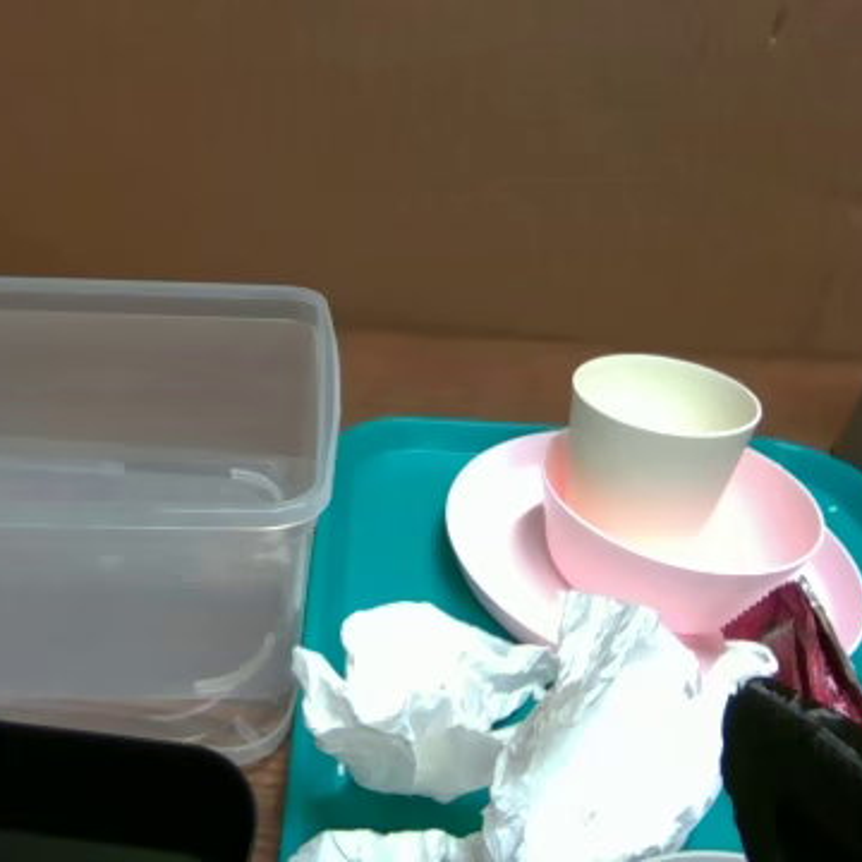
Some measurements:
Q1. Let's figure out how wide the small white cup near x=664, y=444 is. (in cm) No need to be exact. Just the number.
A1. 7

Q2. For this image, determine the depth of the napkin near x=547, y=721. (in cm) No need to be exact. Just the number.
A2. 20

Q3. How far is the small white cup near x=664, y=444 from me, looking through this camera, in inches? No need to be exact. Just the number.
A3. 12

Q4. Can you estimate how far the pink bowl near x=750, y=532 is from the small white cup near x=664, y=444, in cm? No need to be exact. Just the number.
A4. 9

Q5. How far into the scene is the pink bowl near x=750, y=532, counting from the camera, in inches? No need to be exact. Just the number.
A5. 14

